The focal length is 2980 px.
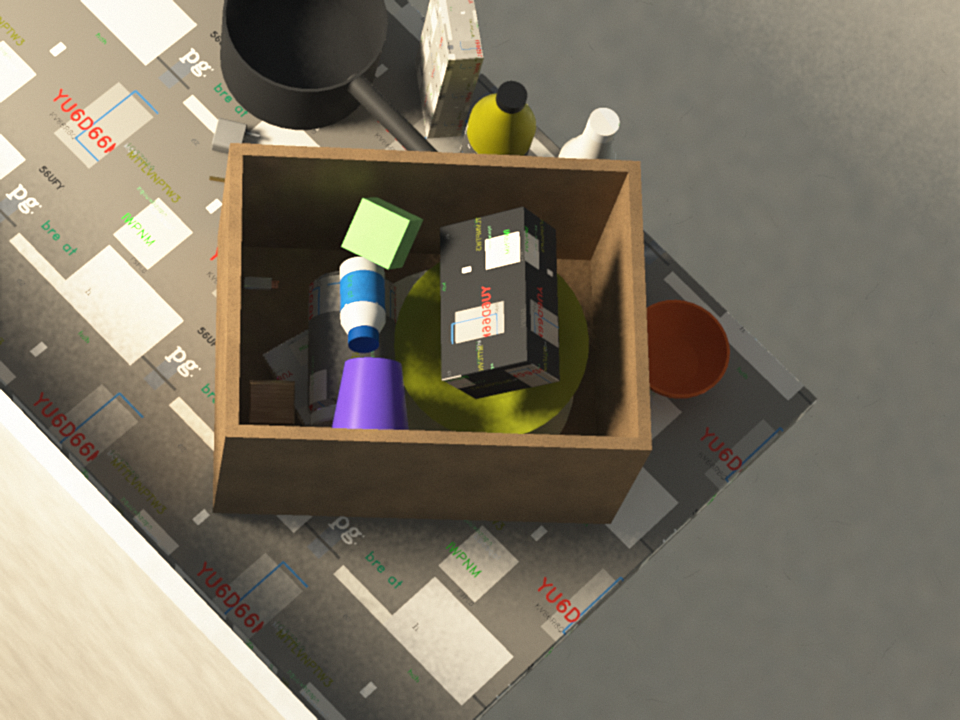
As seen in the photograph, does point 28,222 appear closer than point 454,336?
No

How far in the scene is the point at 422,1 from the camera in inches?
164.19

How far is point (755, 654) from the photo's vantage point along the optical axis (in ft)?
12.736

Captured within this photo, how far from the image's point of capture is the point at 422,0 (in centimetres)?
417.1

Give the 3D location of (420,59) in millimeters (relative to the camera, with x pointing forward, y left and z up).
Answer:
(3125, 62, 315)

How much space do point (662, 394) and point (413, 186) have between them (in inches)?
13.27

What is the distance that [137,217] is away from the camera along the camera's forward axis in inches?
120.22

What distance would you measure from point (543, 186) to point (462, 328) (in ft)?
0.596

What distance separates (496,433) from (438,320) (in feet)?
0.669

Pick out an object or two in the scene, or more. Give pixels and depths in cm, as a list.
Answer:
- plug (260, 283): 303.3 cm
- cube (382, 233): 285.5 cm

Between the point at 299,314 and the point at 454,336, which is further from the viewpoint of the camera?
the point at 299,314

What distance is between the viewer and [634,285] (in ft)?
9.377

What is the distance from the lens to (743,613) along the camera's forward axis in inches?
153.56

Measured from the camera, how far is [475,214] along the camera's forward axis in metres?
2.990

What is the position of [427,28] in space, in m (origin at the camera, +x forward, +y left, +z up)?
(3.066, 0.054, 0.341)

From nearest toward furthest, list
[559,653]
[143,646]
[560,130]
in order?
[143,646]
[559,653]
[560,130]

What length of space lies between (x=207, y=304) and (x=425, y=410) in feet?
0.890

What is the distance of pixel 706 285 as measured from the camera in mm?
4068
